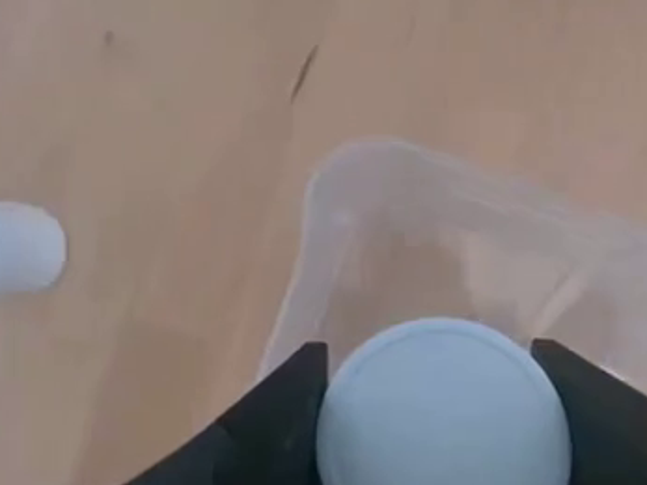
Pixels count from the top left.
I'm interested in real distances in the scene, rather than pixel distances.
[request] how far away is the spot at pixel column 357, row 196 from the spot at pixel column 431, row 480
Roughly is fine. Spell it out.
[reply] nineteen centimetres
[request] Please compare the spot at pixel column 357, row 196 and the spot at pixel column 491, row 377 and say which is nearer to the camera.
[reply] the spot at pixel column 491, row 377
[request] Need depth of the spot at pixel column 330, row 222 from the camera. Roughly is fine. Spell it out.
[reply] twenty-six centimetres
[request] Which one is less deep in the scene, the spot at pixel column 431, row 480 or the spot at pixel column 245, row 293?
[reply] the spot at pixel column 431, row 480
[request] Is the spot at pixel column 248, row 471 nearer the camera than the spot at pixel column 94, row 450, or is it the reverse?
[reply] the spot at pixel column 248, row 471
